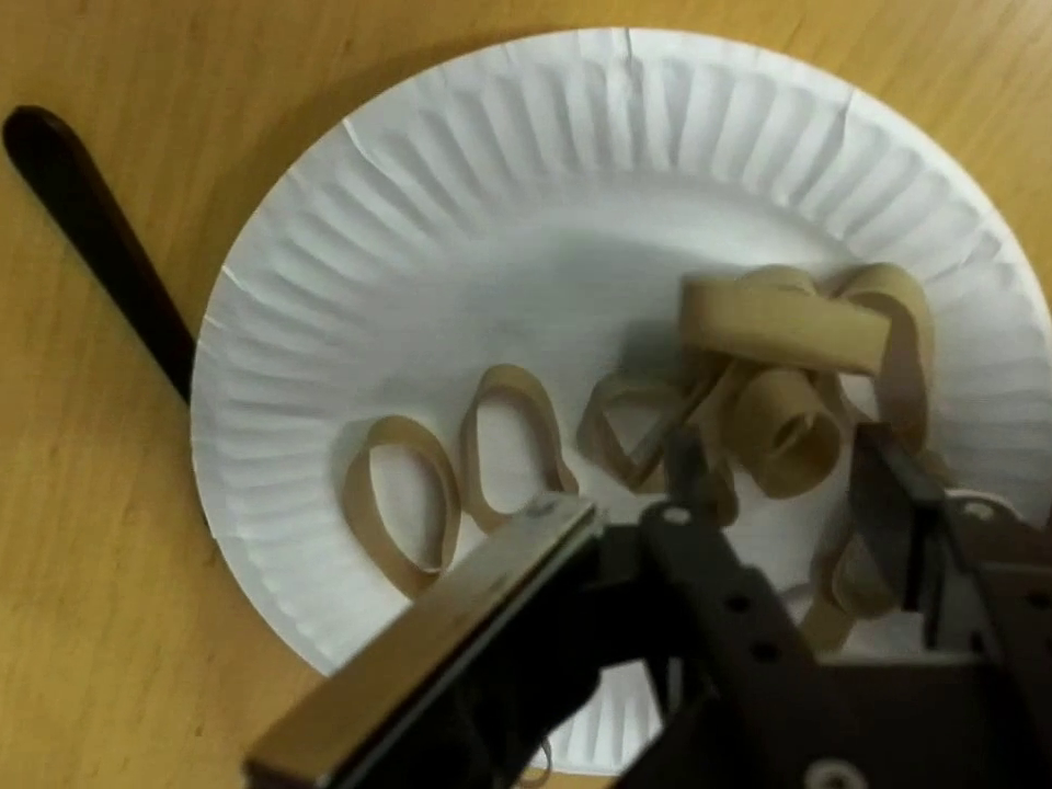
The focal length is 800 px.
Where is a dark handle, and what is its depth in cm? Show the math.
Pixel: (100, 235)
Opposite edges: (86, 265), (133, 231)
Apparent span = √((133 - 86)² + (265 - 231)²) = 58 px
True span ≈ 1.5 cm
Distance = focal length × true span / apparent span = 800 × 1.5 / 58 = 20.7 cm
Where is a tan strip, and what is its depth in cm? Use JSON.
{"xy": [784, 322], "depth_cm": 18.0}
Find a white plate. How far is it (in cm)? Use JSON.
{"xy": [471, 263], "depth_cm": 20.1}
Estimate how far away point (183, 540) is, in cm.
24.3
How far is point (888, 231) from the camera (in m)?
0.194
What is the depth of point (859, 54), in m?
0.179
